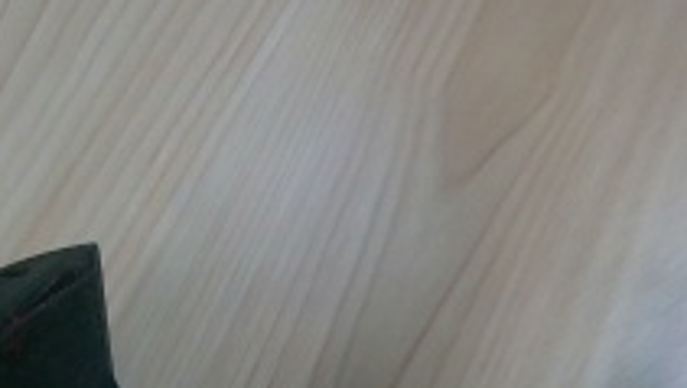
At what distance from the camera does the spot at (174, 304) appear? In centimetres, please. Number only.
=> 14.0
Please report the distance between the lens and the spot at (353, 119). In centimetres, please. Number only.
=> 15.6
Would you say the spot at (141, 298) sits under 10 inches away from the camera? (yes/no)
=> yes
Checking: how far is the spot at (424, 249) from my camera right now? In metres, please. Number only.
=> 0.138
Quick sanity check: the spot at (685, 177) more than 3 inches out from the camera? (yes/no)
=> yes
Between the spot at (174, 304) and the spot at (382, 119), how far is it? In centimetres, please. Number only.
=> 5.9
